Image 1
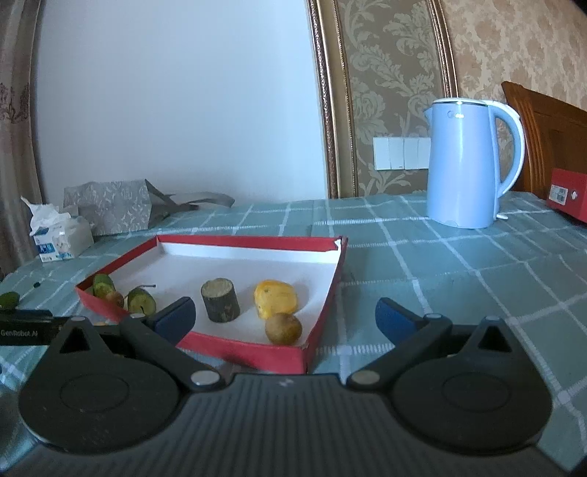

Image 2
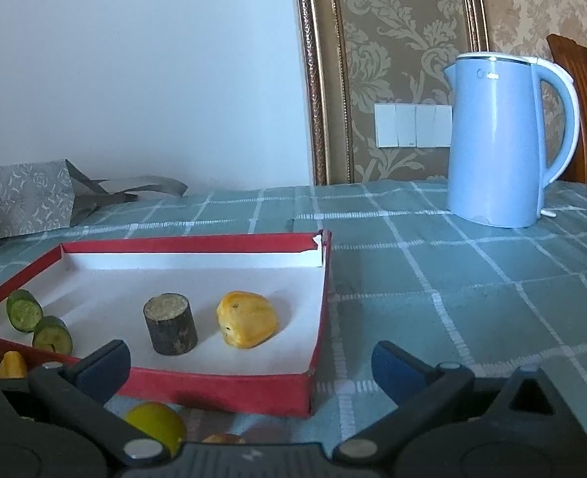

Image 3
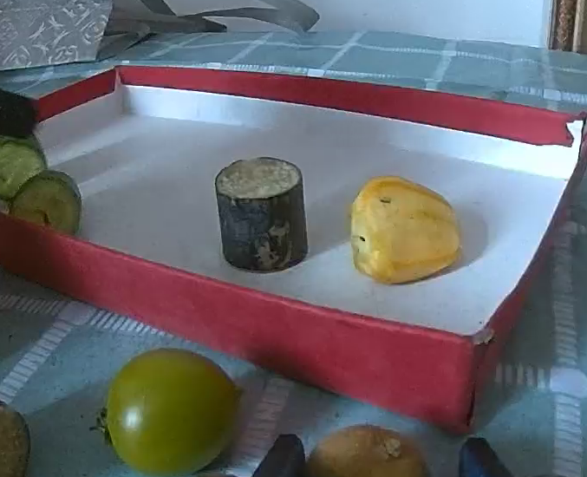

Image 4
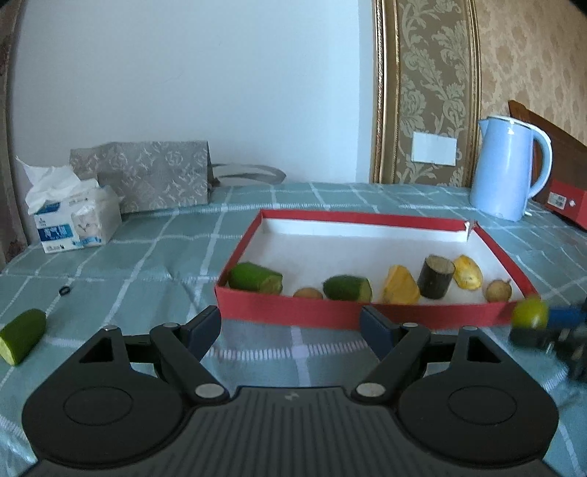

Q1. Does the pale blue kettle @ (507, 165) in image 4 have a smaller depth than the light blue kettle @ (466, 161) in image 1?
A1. No

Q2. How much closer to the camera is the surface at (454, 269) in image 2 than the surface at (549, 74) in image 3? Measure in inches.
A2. 6.1 in

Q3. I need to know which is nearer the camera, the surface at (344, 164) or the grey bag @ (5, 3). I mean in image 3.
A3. The surface at (344, 164)

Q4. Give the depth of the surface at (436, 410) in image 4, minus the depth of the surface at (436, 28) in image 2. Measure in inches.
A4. -23.1 in

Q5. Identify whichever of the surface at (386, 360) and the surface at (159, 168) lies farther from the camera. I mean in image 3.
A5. The surface at (159, 168)

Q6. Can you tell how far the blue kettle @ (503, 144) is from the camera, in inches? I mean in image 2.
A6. Around 16.6 in

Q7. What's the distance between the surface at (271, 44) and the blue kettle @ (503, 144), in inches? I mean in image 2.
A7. Around 21.0 in

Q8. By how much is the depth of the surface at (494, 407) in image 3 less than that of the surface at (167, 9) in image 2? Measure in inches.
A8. 19.6 in

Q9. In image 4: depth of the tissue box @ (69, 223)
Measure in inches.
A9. Around 12.2 in

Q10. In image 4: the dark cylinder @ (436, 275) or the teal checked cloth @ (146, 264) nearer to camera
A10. The dark cylinder

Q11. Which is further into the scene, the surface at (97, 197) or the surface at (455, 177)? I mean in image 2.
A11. The surface at (97, 197)

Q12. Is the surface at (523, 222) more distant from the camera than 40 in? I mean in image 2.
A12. No

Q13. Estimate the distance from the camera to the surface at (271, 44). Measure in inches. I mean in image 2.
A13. Around 28.5 in

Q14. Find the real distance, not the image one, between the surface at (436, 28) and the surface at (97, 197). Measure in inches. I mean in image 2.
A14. Around 30.0 in

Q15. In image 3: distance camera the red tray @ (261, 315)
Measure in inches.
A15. Around 7.4 in

